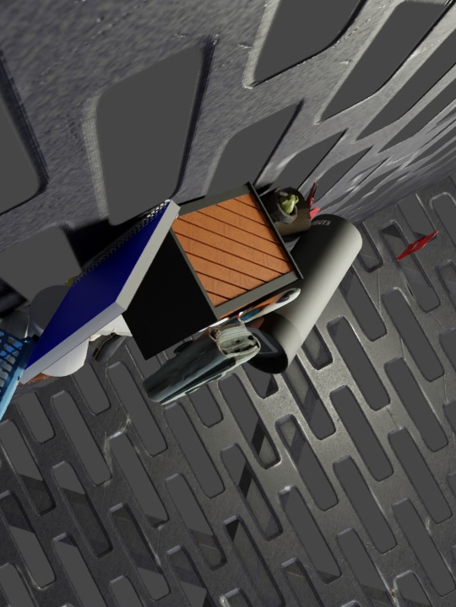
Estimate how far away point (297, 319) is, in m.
1.030
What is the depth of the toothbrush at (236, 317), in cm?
98.4
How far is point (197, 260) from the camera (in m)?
0.891
